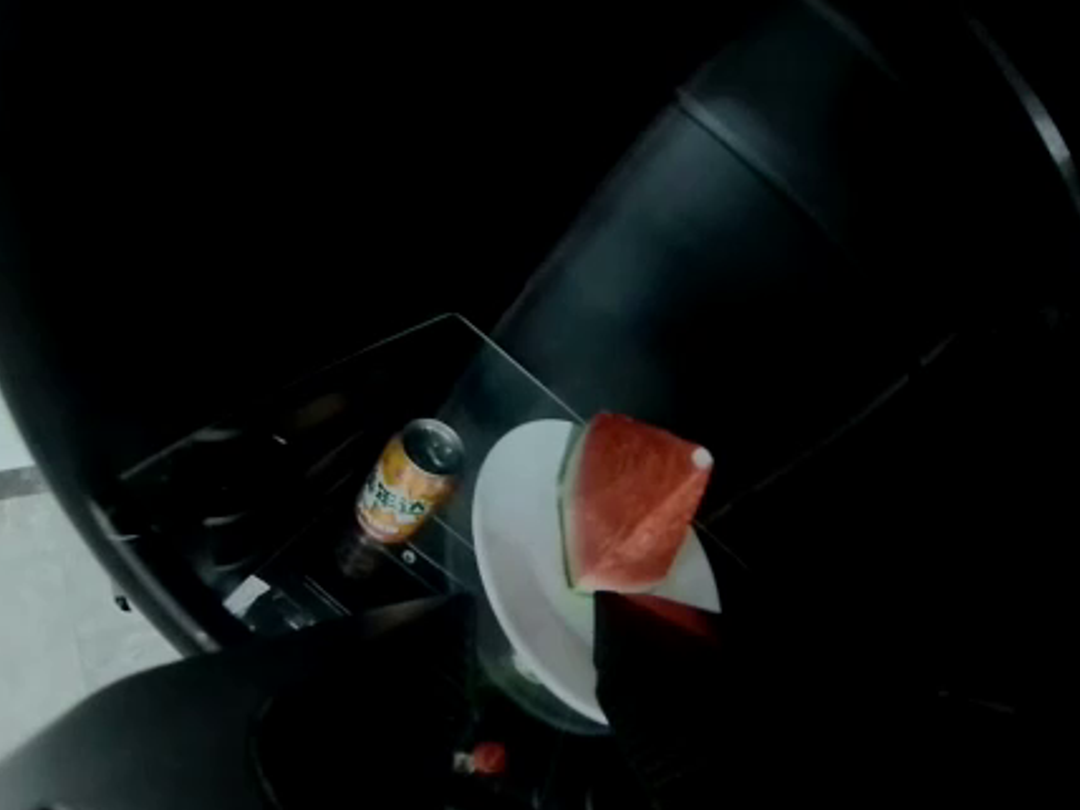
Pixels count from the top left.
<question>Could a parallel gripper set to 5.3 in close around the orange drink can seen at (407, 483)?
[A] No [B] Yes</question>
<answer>B</answer>
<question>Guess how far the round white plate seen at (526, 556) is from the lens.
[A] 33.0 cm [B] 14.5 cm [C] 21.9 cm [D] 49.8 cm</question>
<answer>B</answer>
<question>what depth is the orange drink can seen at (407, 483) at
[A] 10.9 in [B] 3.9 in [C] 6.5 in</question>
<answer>A</answer>
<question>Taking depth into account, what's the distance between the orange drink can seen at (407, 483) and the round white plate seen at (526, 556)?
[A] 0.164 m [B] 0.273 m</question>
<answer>A</answer>
